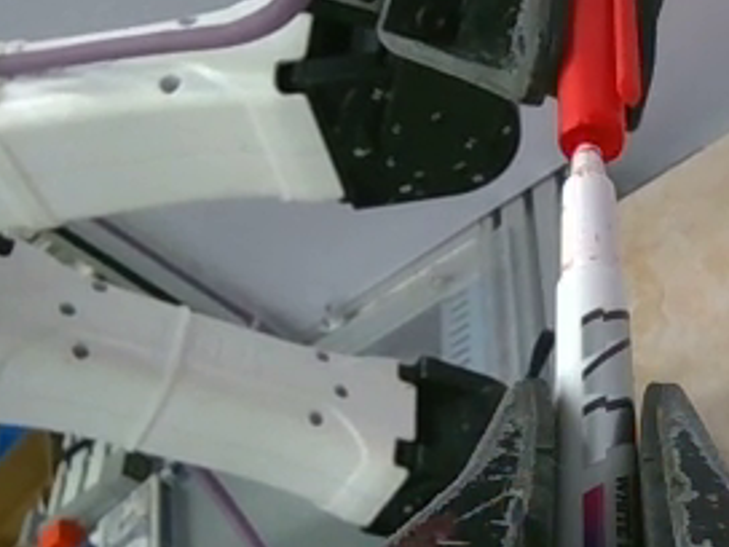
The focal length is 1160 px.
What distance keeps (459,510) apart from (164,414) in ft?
1.426

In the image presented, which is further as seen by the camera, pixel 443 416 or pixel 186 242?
pixel 186 242

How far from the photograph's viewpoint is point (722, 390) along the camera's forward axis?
62.4cm

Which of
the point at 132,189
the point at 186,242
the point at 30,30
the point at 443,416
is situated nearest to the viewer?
the point at 132,189

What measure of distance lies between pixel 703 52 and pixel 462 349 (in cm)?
26.4

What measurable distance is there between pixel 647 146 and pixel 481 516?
0.757 meters

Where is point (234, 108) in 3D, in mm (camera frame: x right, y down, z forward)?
(-40, -53, 392)

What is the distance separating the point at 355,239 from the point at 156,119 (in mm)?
505

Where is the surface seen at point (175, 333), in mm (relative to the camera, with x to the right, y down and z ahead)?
(-76, 25, 525)

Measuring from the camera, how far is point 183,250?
918mm

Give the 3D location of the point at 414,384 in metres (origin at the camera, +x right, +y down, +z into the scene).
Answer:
(0.025, 0.053, 0.562)

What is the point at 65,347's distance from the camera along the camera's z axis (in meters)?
0.502

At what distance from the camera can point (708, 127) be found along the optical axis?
2.639ft

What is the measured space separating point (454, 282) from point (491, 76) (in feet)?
2.160

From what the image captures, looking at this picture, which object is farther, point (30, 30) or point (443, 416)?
point (30, 30)

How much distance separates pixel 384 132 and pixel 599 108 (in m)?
0.208

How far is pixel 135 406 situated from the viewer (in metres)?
0.517

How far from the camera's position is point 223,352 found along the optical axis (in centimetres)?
53.0

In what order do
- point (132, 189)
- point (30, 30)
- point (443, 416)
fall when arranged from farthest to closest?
point (30, 30), point (443, 416), point (132, 189)

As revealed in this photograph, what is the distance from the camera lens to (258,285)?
942mm

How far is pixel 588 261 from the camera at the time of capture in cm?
15.3

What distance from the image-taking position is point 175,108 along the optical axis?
39.7 centimetres
